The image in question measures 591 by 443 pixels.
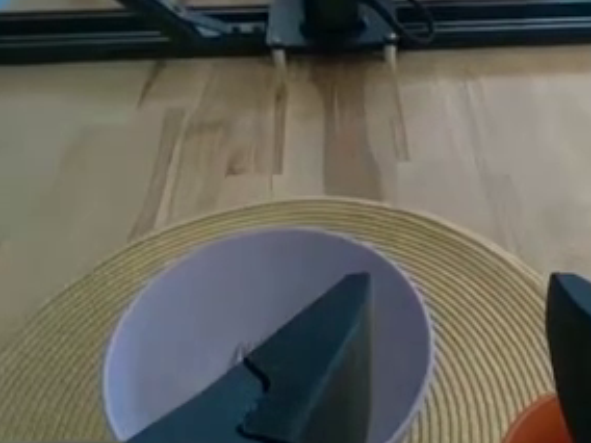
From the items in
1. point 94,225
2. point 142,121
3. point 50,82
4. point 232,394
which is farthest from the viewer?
point 50,82

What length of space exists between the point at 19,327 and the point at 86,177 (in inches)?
5.54

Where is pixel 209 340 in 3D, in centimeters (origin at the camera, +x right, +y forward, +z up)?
(-4.3, 37.0, -6.2)

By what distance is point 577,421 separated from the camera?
0.088 m

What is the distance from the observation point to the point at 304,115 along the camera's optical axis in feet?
1.885

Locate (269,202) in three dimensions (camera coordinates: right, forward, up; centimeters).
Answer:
(-1.6, 49.2, 1.4)

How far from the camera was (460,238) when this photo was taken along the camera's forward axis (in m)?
0.449

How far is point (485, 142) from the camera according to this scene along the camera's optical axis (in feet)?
1.730

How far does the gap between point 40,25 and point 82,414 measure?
441 mm

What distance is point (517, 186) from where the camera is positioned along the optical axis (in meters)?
0.484

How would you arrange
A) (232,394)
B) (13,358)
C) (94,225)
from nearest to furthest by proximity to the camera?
1. (232,394)
2. (13,358)
3. (94,225)

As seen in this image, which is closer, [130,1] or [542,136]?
[542,136]

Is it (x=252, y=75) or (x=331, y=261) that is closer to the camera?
(x=331, y=261)

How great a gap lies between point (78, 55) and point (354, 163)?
0.995ft

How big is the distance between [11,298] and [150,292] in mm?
151

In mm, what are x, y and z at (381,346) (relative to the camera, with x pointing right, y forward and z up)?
(44, 338, -62)

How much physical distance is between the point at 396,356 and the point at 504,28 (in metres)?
0.422

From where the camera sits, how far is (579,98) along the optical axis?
55.9 cm

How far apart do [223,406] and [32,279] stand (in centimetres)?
42.6

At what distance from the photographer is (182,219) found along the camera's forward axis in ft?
1.620

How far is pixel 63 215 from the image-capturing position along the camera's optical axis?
19.94 inches

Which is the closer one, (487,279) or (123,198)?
(487,279)

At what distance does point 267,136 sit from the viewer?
0.557m
